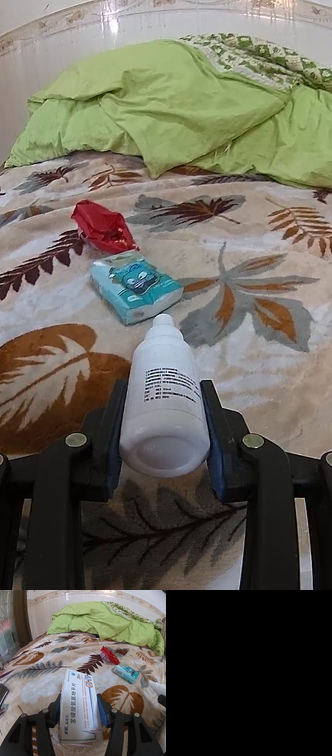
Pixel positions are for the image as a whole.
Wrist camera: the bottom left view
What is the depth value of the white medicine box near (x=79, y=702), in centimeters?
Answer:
9.2 cm
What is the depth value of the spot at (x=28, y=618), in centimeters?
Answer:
62.4 cm
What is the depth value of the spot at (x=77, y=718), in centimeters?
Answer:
7.6 cm
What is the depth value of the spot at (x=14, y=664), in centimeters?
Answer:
25.3 cm
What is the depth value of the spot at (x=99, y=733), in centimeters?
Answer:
7.0 cm
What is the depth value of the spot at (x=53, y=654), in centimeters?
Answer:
29.9 cm
